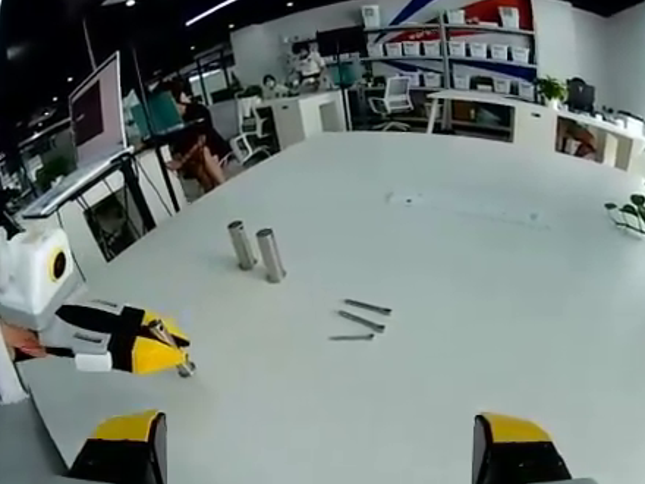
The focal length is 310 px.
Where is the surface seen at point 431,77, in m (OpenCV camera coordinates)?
(1.776, -2.720, 4.328)

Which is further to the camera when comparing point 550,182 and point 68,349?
point 550,182

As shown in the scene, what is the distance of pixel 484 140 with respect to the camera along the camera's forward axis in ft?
2.912

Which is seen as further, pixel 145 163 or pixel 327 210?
pixel 145 163

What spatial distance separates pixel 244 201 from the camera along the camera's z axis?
0.633 metres

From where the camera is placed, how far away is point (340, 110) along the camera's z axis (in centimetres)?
379.8

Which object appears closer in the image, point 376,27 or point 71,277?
point 71,277

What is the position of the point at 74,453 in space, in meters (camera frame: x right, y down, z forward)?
(-0.242, 0.197, 0.173)

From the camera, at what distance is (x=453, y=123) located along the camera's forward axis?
431.8 cm

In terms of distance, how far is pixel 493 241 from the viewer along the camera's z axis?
387 millimetres

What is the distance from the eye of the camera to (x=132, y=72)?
1.433 meters

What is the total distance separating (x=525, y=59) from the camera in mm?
3302

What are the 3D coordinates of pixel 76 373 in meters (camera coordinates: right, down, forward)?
(-0.301, 0.151, 0.266)

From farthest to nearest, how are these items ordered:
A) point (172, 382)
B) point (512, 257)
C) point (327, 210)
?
point (327, 210) > point (512, 257) > point (172, 382)

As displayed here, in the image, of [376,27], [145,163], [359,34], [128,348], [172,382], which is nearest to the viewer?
[128,348]

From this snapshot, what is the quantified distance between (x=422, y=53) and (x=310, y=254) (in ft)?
16.954

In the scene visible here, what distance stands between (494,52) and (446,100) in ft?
4.003

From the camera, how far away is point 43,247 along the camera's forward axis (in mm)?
157

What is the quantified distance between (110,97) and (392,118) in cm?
449.2

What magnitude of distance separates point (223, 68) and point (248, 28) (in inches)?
39.49

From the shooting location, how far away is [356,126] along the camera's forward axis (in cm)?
463.3

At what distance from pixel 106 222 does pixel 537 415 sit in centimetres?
261.8

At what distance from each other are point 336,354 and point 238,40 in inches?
265.40
